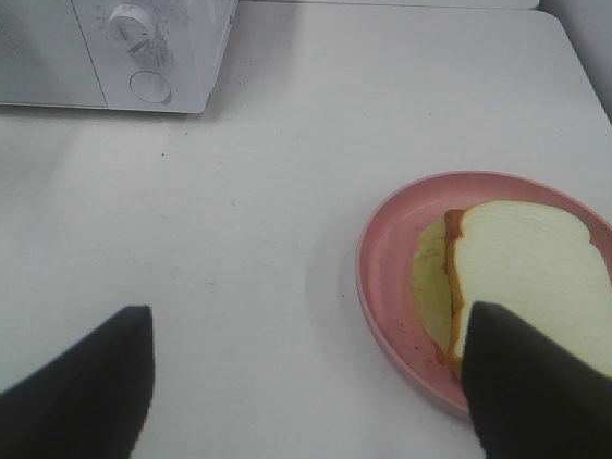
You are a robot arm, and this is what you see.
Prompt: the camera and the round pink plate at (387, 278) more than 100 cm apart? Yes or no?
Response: no

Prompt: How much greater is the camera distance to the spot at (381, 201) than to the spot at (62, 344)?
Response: roughly 8.4 cm

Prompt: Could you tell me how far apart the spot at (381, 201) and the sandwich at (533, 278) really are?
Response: roughly 14.9 cm

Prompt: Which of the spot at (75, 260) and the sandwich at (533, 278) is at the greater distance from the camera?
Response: the spot at (75, 260)

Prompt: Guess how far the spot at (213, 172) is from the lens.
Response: roughly 48.8 cm

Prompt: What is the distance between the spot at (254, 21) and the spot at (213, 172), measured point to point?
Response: roughly 26.2 cm

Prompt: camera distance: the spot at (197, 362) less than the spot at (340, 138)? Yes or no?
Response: yes

